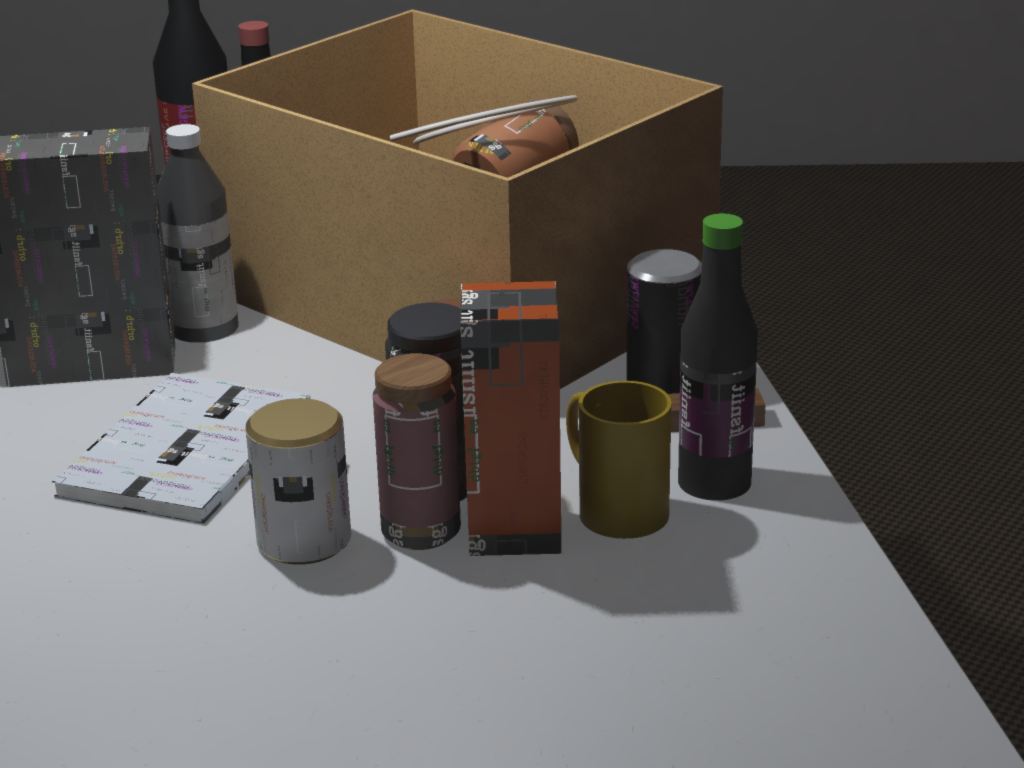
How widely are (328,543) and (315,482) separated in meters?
0.057

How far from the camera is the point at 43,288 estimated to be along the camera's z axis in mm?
1704

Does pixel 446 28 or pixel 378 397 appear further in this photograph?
pixel 446 28

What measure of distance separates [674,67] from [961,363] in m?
1.164

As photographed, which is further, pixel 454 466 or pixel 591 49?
pixel 591 49

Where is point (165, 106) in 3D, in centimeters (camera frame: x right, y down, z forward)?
(-35.8, -28.7, 197.7)

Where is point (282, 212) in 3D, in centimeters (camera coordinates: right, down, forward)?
(-21.5, -16.1, 179.1)

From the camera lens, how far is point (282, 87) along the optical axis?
6.215 ft

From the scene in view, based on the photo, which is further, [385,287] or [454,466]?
[385,287]

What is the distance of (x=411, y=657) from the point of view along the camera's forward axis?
4.469 feet

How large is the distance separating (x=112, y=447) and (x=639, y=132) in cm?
53.4

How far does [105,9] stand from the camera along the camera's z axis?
4.363 metres

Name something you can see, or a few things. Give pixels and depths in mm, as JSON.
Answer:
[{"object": "box", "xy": [512, 417], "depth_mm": 1420}, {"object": "jar", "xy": [417, 451], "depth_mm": 1439}]

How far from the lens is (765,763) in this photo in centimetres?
125.0

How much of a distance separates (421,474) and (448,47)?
681 mm

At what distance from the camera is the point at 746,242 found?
162.22 inches

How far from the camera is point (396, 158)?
5.433ft

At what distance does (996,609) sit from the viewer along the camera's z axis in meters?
2.885
